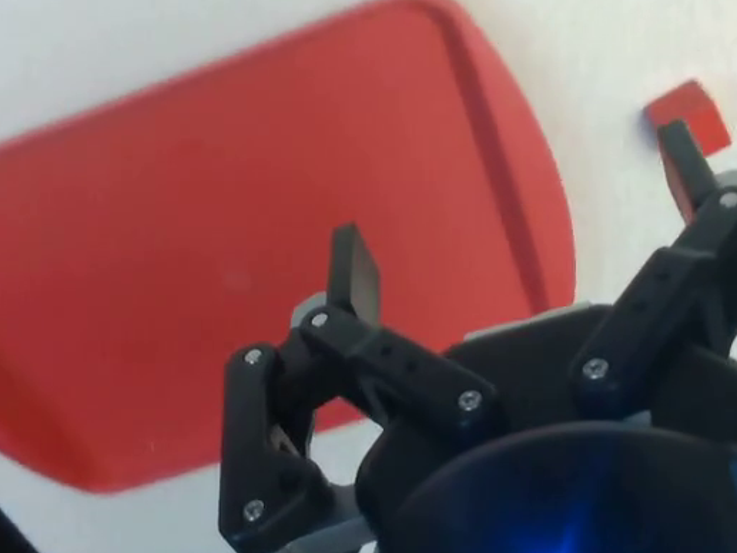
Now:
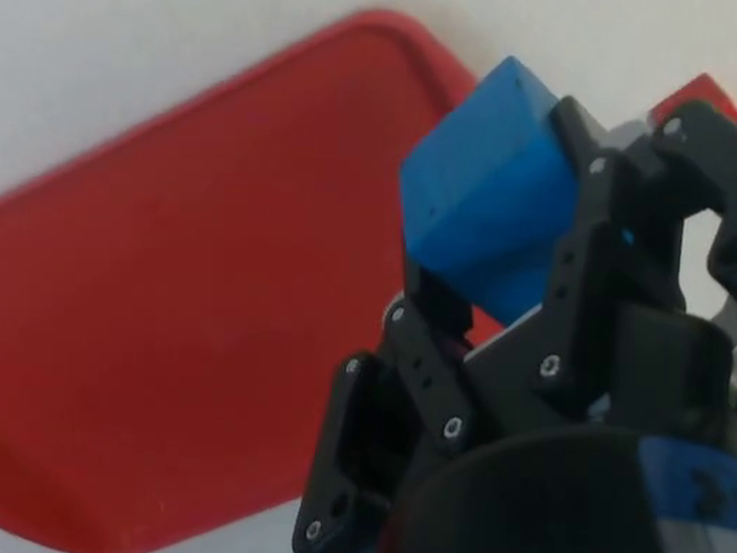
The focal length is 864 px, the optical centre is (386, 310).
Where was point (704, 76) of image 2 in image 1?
[694, 80]
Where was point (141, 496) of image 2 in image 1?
[134, 430]
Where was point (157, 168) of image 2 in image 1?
[200, 113]
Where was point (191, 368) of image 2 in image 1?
[201, 307]
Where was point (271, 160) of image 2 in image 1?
[305, 116]
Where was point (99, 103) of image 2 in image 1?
[156, 46]
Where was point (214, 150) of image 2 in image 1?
[255, 101]
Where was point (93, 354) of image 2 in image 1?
[111, 285]
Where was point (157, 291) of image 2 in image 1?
[181, 230]
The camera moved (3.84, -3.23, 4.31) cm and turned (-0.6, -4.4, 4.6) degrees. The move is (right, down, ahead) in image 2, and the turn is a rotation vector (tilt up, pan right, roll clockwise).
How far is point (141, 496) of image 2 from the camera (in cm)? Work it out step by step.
In image 1: (134, 430)
Lens distortion: small
With the camera's turn undone = (134, 430) rotated by (0.6, 4.4, -4.6) degrees = (215, 435)
Disparity in x = 215 - 141 = 74 px
Pixels from centre = 215 - 386 = -171 px
Depth = (focal length * move right - pixels from centre * move ahead) / disparity = (864 * 3.84 - (-171) * 4.31) / 74 = (3317.76 - (-737.01)) / 74 = 4054.77 / 74 = 54.8 cm
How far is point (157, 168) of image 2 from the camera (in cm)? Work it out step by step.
In image 1: (200, 113)
Lens distortion: small
With the camera's turn undone = (200, 113) rotated by (0.6, 4.4, -4.6) degrees = (253, 119)
Disparity in x = 253 - 157 = 96 px
Pixels from centre = 253 - 386 = -133 px
Depth = (focal length * move right - pixels from centre * move ahead) / disparity = (864 * 3.84 - (-133) * 4.31) / 96 = (3317.76 - (-573.23)) / 96 = 3890.99 / 96 = 40.5 cm
